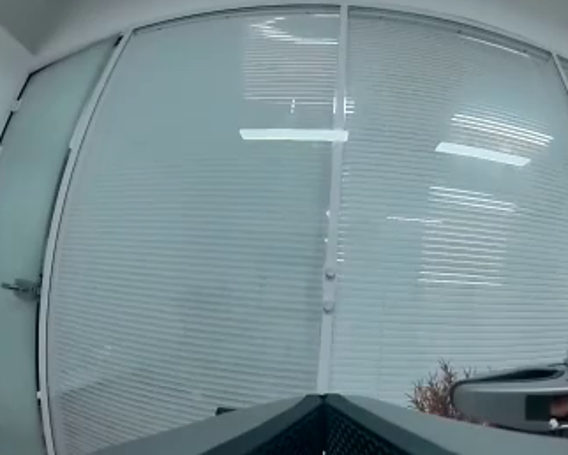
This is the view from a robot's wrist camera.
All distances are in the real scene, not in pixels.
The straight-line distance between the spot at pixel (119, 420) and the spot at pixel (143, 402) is 148 millimeters.
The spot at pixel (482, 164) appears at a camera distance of 779 millimeters.
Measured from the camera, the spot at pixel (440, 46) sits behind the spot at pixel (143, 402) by 222 millimeters.
